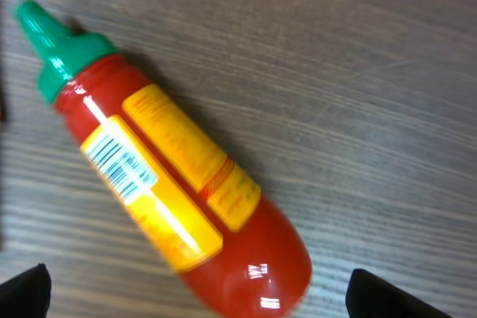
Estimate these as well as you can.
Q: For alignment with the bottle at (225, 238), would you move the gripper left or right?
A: right
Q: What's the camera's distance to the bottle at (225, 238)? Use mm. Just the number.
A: 127
